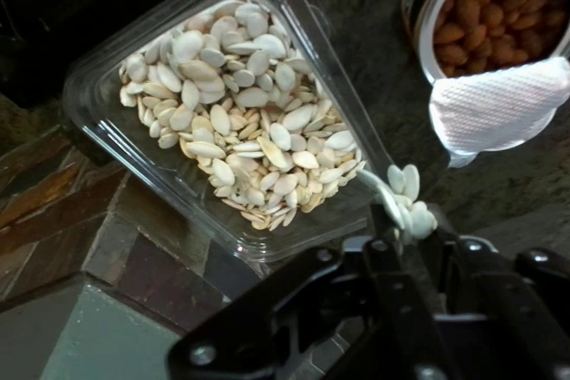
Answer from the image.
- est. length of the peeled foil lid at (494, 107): 3.0 inches
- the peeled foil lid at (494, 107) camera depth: 8.6 inches
